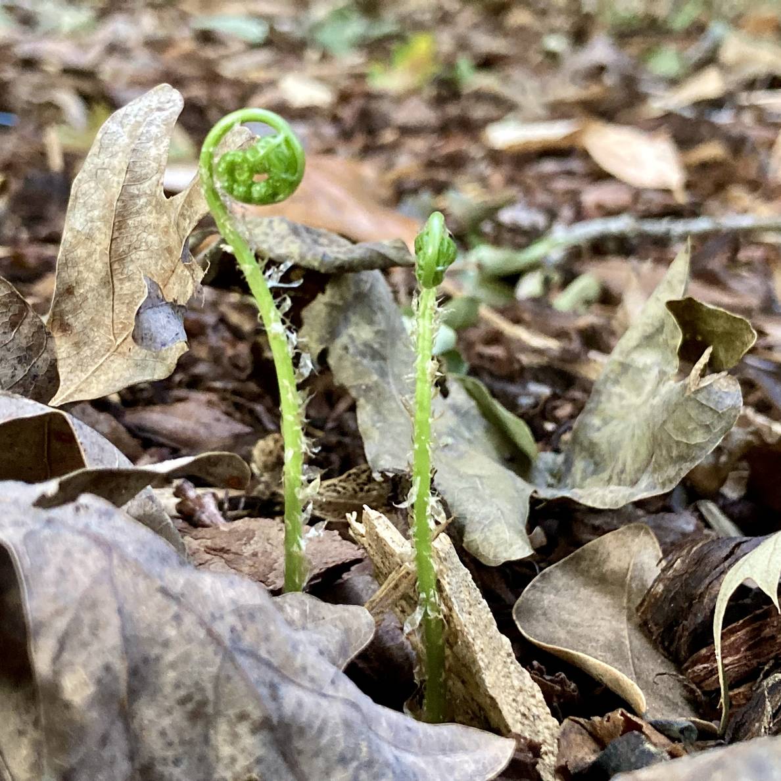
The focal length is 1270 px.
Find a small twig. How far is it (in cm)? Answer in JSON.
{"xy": [397, 584], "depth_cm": 21.0}
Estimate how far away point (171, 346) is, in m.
0.232
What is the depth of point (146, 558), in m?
0.179
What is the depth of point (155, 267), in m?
0.236
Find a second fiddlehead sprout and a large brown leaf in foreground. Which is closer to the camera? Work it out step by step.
Second fiddlehead sprout: pixel (424, 383), depth ≈ 20.3 cm
Large brown leaf in foreground: pixel (123, 258), depth ≈ 23.8 cm
Comparison: 20.3 < 23.8
Answer: second fiddlehead sprout
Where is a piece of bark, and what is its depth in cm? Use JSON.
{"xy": [264, 551], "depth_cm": 23.3}
